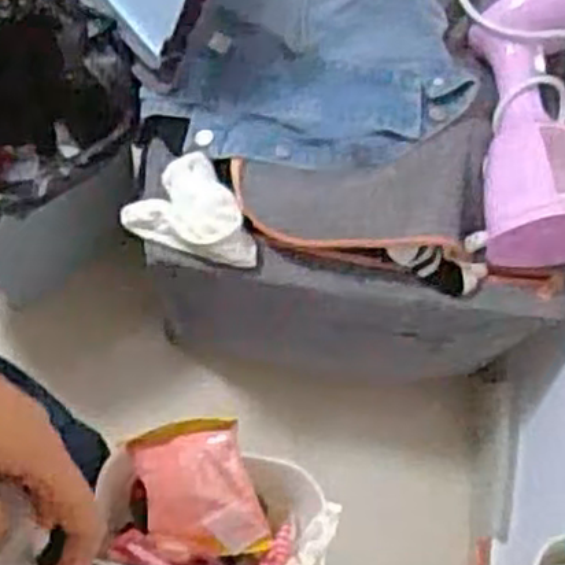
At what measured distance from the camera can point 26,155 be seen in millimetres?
1166

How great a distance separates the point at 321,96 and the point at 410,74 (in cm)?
8.6

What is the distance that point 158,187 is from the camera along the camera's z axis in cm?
94.9

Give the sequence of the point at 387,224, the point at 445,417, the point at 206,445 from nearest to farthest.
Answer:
1. the point at 206,445
2. the point at 387,224
3. the point at 445,417

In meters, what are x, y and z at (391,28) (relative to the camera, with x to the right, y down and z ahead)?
(0.103, -0.242, 0.919)

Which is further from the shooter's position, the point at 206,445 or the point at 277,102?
the point at 277,102

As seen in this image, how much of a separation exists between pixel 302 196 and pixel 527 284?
227 millimetres

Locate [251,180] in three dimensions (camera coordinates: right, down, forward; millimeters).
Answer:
(-29, -98, 919)

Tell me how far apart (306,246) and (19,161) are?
0.442 m

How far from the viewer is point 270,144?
0.931 meters

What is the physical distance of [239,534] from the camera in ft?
1.486

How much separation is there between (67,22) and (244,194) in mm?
263

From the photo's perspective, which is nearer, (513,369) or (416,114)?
(416,114)

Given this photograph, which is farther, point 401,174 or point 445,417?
point 445,417

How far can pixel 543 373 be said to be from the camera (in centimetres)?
108.2

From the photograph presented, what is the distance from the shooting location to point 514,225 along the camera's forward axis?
2.838 ft

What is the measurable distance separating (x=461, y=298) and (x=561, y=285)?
0.100 metres

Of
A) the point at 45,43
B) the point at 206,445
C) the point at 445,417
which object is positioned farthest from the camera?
the point at 445,417

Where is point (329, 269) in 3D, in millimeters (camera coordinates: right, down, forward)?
(45, -14, 947)

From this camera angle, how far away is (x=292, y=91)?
0.919 metres

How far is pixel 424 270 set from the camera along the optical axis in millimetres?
917

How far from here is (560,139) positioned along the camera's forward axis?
0.909 metres

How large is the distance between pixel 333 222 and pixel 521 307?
19.6 centimetres
